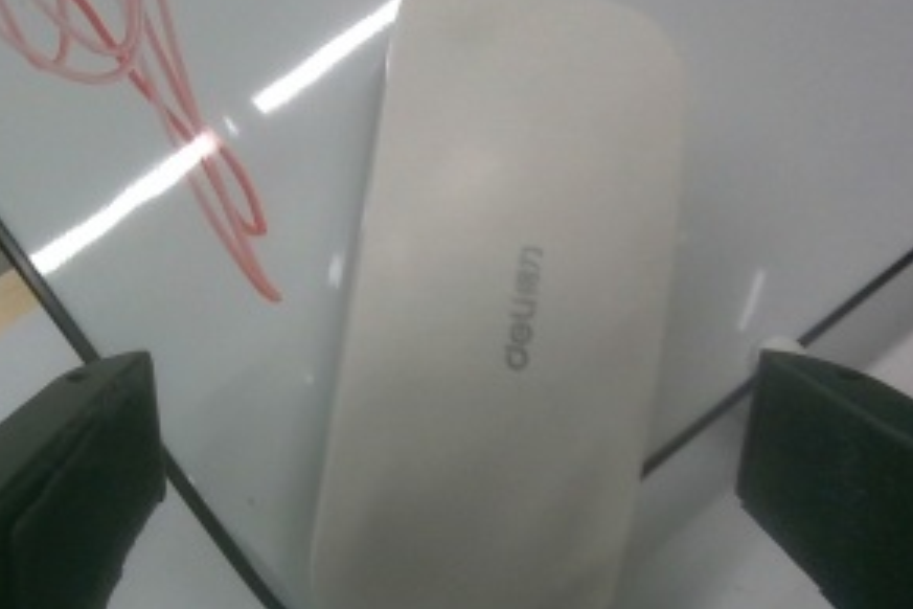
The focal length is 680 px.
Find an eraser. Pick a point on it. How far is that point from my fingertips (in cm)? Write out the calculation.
Where the fingertips would meet: at (438, 384), depth ≈ 11.4 cm
Eraser: at (500, 324), depth ≈ 13.1 cm
Ahead = object depth - fingertip depth = 13.1 - 11.4 = 1.7 cm
Right of the fingertips ≈ 1.4 cm
Down from the fingertips ≈ -1.0 cm
Straight-line distance = √(ahead² + right² + down²) = √(1.7² + 1.4² + (-1.0)²) = 2.4 cm
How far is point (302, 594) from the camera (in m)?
0.146
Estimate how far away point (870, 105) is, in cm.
17.3
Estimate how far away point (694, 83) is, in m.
0.163
